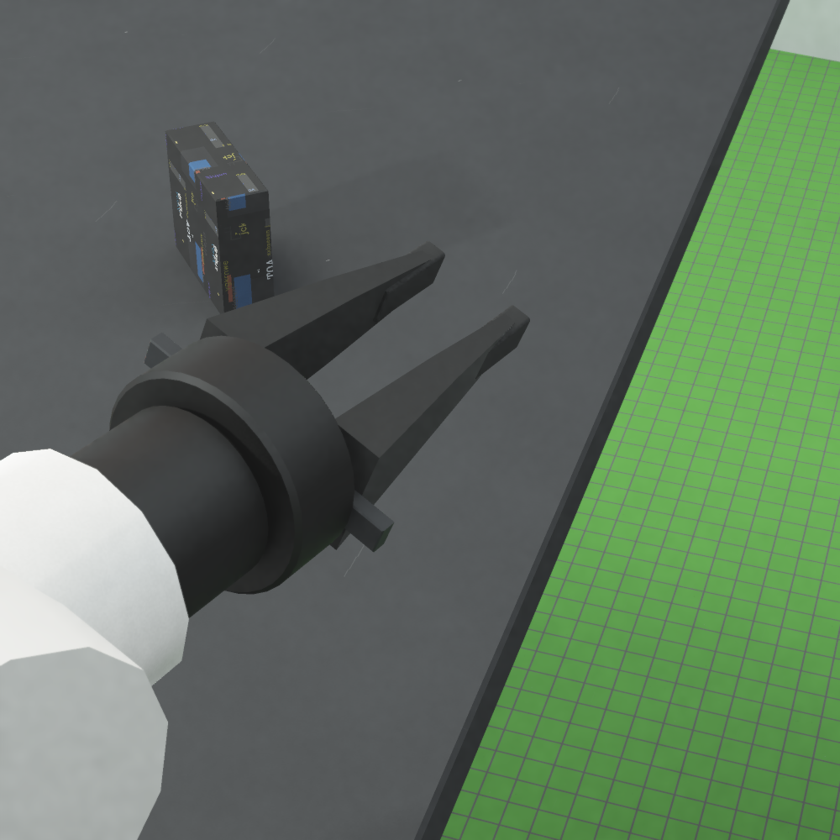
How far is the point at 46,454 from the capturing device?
1.474ft

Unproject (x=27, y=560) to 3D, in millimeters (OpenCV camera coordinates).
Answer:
(-94, 34, 419)

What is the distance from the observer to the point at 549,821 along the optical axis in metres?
1.772

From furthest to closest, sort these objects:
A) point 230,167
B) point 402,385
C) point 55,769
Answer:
point 230,167
point 402,385
point 55,769

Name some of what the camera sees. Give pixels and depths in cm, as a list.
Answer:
- box [220, 217]: 88.6 cm

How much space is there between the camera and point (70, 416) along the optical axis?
85.5 centimetres

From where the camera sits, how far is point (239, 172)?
90.4 cm

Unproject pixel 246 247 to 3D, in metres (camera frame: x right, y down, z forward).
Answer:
(-0.089, -0.089, 0.903)

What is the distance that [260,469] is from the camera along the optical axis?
480 millimetres

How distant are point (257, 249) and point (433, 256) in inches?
12.83

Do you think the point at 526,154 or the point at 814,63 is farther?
the point at 814,63

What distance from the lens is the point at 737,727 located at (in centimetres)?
187.9

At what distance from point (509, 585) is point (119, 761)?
0.363 m

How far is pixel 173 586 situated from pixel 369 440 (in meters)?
0.085

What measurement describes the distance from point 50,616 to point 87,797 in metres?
0.046

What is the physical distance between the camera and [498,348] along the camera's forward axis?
0.578 metres

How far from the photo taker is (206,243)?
3.014ft

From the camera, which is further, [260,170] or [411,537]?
[260,170]
